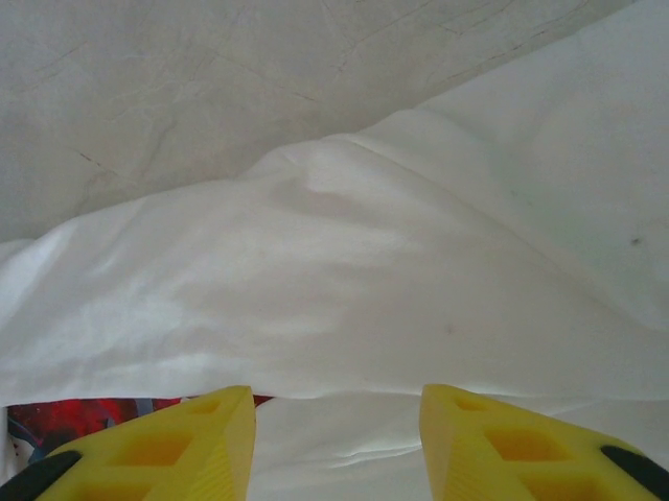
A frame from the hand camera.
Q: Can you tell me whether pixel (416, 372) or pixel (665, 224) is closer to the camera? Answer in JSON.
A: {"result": "pixel (665, 224)"}
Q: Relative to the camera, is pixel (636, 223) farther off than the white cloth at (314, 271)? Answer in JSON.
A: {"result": false}
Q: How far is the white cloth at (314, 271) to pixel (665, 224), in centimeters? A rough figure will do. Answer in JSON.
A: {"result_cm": 12}
